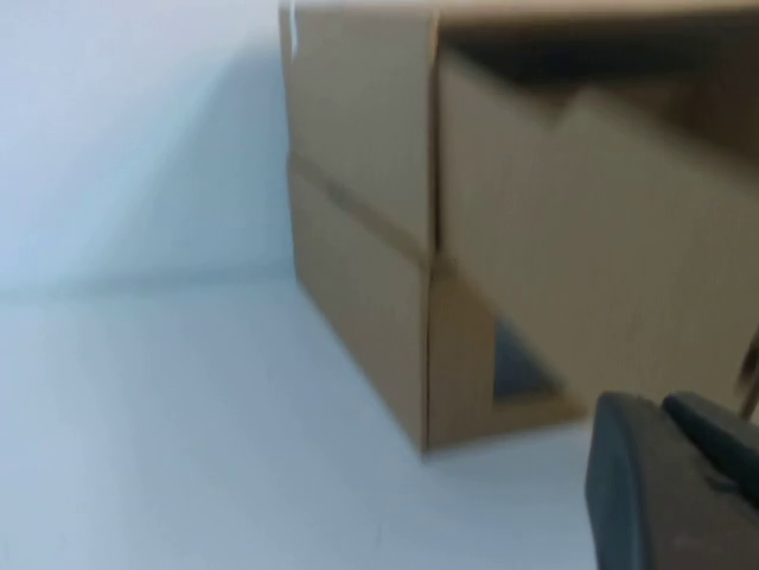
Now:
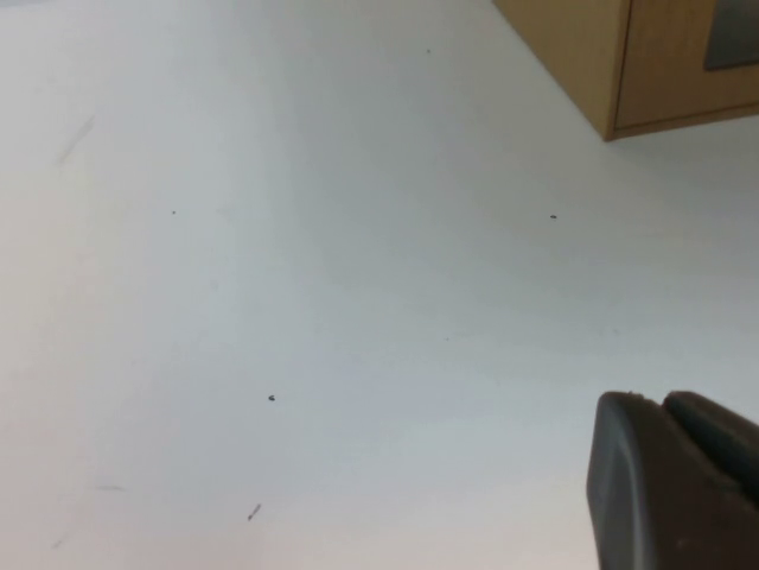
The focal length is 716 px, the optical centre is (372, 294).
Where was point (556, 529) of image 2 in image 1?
out of view
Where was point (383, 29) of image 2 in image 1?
[230, 343]
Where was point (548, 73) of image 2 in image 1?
[373, 389]
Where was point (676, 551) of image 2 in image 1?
on the gripper
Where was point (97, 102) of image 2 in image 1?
out of view
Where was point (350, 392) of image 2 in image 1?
out of view
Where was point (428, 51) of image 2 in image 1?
[270, 366]
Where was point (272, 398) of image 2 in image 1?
out of view
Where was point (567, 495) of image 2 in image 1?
out of view
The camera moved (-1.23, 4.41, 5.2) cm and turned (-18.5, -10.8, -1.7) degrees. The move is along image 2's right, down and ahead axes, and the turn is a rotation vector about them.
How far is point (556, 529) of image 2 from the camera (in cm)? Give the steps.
Match in image 1: out of view, so can't triangulate
Depth by eye ≈ 23.7 cm
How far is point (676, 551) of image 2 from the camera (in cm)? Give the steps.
Match in image 1: it moves with the camera, so can't triangulate
Depth by eye ≈ 7.4 cm
